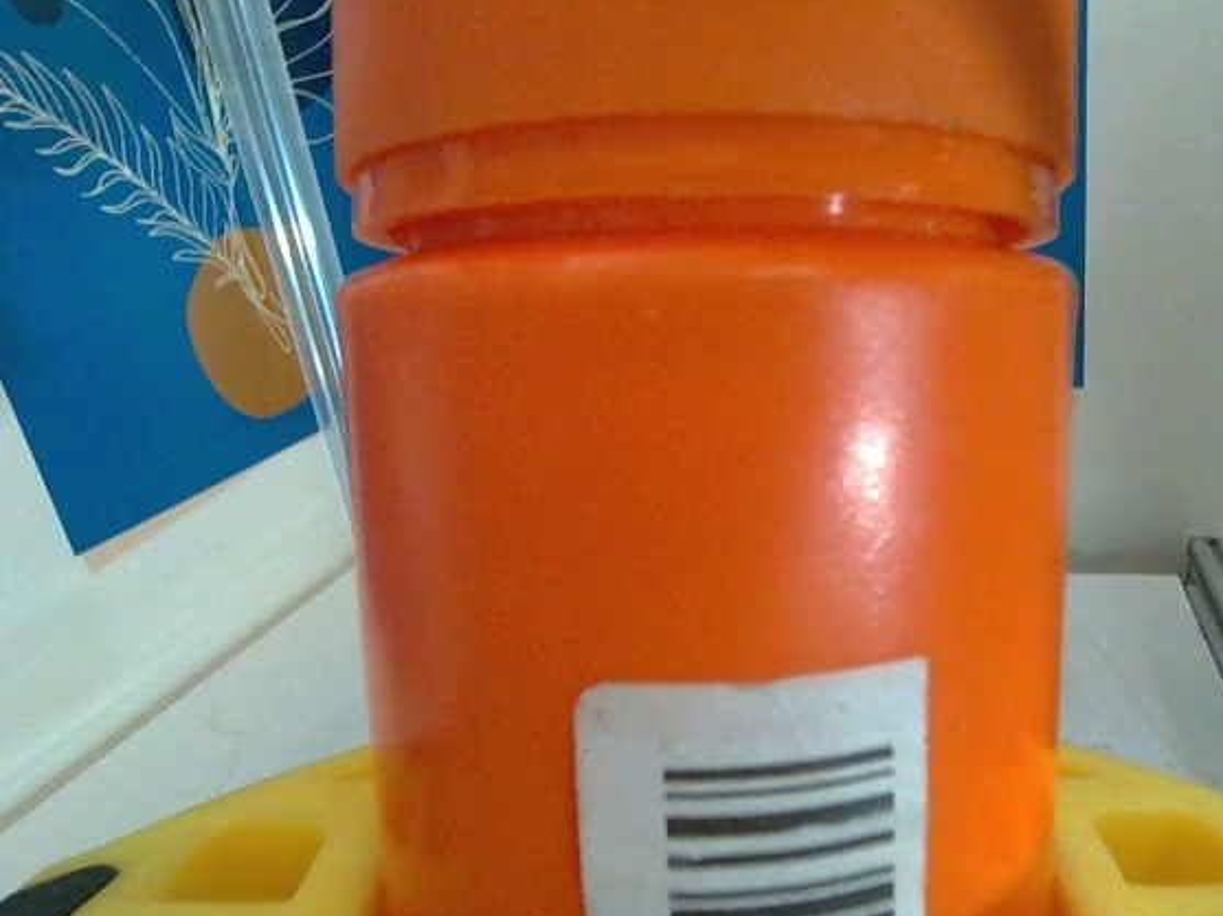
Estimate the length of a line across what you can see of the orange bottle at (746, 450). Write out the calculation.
Physical span ≈ 5.1 cm
Edge pixels: (350, 450), (1066, 450)
Span in the image = 1066 - 350 = 716 px
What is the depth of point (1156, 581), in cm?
60.3
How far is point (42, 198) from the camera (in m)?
0.572
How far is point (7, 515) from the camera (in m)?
0.544
